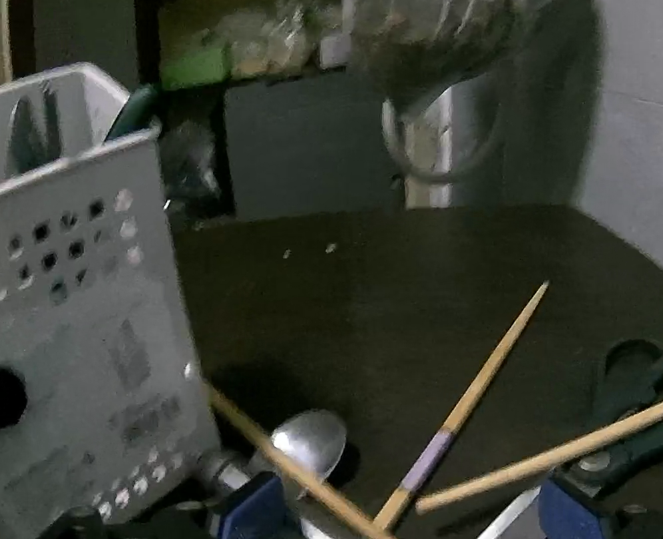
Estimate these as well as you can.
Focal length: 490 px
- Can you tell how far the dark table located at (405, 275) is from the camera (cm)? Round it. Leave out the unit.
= 36
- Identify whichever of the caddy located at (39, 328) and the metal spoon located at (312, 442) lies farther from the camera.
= metal spoon
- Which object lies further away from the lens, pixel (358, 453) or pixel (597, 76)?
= pixel (597, 76)
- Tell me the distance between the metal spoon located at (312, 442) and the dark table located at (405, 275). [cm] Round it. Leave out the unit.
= 19
